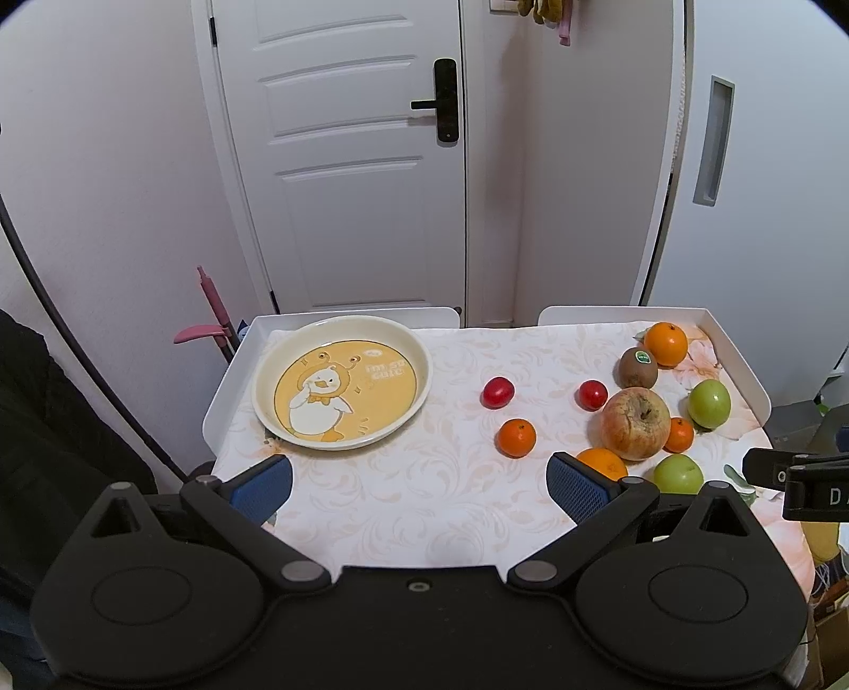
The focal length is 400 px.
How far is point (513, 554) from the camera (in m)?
0.30
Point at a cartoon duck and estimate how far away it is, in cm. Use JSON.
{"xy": [317, 408], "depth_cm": 42.0}
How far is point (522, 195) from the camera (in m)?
1.21
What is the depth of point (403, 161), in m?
1.15
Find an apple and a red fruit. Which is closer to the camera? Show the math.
Apple: pixel (635, 417), depth: about 32.3 cm
Red fruit: pixel (499, 391), depth: about 40.4 cm
Compare the depths: 32.3 < 40.4
Closer: apple
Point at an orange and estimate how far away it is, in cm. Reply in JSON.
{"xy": [664, 338], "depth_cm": 42.7}
